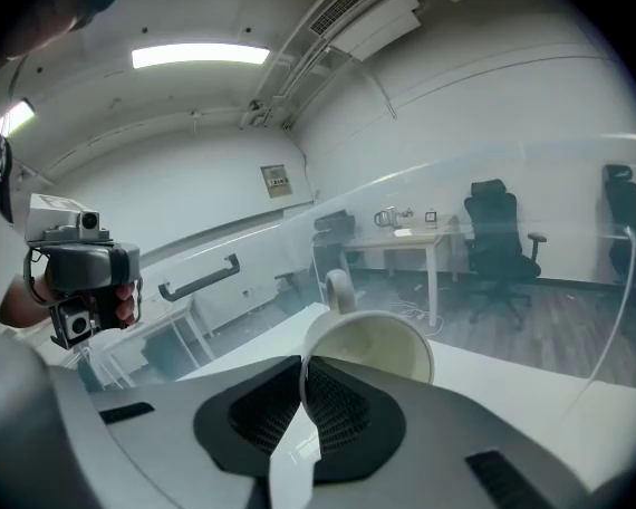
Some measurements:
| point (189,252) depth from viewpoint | 1.9 m |
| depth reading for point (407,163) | 1.8 m |
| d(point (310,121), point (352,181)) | 1.3 m |
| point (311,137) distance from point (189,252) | 2.6 m |
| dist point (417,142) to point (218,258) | 2.2 m |
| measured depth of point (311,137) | 2.6 m |
